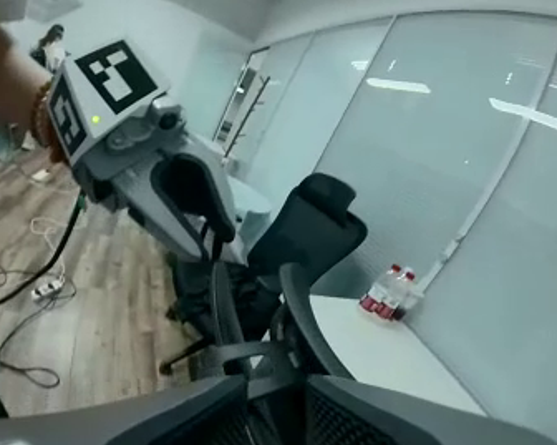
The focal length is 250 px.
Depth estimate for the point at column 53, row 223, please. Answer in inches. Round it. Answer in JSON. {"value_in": 57}
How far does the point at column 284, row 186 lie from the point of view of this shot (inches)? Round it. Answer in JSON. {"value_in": 75}
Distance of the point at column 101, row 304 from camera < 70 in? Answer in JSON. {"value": true}
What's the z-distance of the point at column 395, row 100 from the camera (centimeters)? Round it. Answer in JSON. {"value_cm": 120}
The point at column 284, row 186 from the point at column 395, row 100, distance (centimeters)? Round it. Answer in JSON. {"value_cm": 98}
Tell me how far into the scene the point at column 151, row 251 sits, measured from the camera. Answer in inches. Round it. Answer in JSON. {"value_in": 70}
